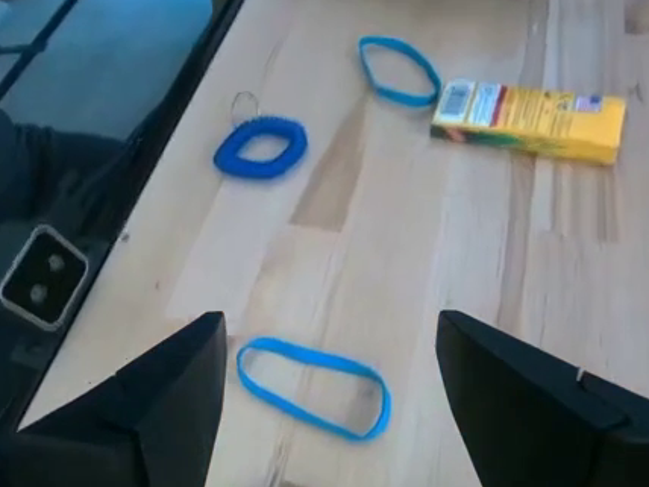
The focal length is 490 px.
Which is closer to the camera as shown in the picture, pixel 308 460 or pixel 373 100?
pixel 308 460

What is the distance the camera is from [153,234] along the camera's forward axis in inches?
11.36

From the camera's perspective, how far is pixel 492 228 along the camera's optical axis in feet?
0.851

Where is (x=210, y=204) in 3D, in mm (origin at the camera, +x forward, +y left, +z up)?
(295, 69, 24)

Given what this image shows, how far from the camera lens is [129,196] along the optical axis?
1.003 feet

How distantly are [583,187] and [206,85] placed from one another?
9.84 inches

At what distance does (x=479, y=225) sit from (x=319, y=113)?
12.7 cm

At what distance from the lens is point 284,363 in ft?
0.779

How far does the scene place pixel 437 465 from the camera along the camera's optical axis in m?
0.206

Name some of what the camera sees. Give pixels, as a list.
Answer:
- flat blue band (310, 387)

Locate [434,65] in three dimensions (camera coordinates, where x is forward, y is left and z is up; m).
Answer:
(0.326, -0.071, 0.116)

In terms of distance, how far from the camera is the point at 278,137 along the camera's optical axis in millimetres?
312

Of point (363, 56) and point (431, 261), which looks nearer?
point (431, 261)

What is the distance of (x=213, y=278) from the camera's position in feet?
0.878

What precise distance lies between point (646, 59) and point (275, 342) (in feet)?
0.899

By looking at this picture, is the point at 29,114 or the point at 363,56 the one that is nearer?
the point at 363,56

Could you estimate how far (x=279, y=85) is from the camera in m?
0.339

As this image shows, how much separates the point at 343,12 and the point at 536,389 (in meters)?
0.354
